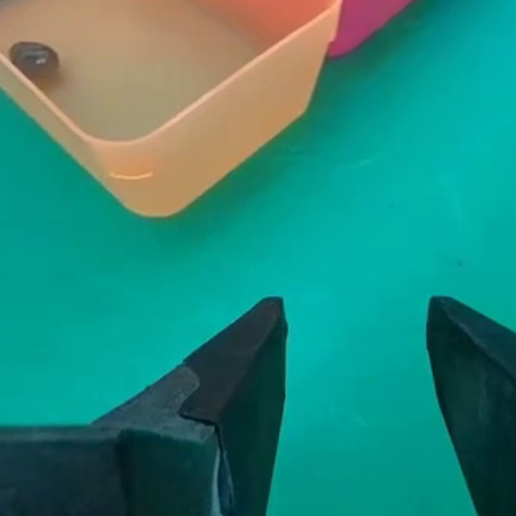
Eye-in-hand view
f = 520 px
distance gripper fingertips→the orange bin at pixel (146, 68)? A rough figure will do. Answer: 0.22m
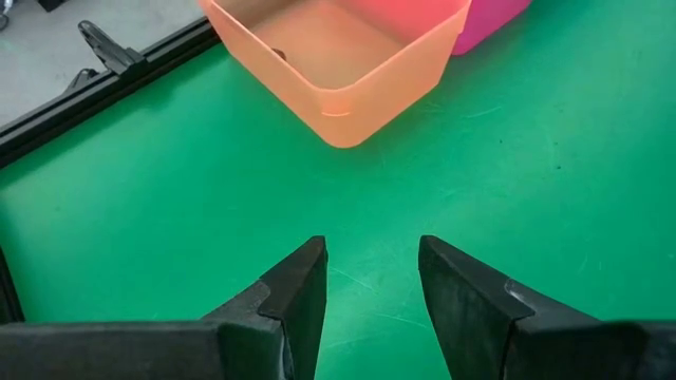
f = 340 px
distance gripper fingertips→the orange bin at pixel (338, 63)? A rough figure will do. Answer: 0.23m
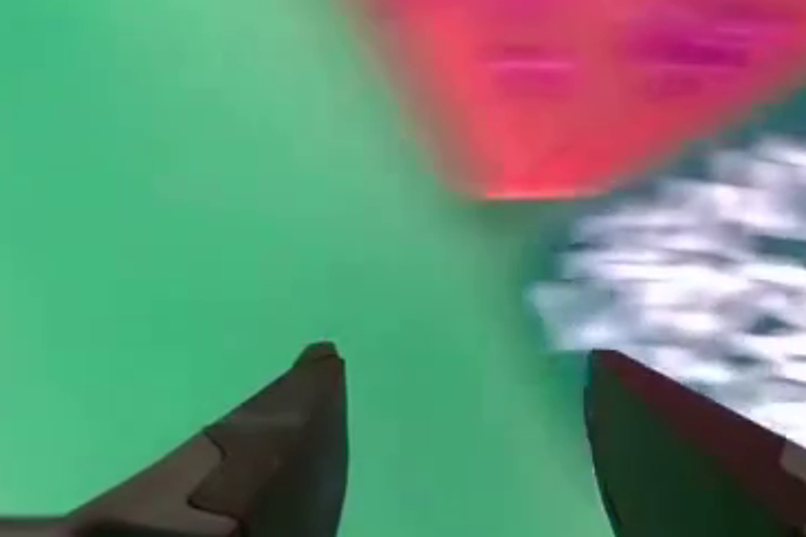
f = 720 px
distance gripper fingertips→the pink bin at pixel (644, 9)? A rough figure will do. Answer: 0.19m
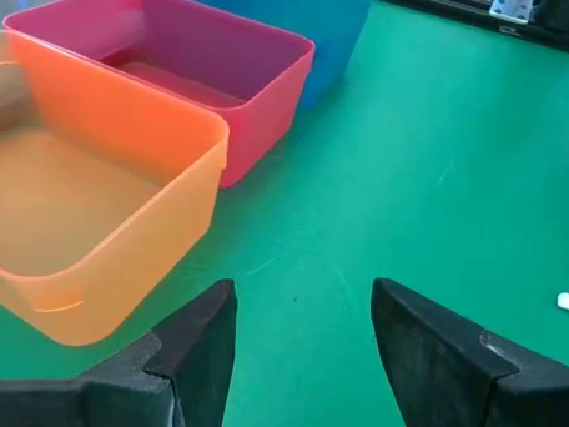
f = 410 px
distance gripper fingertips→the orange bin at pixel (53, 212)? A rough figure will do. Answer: 0.20m
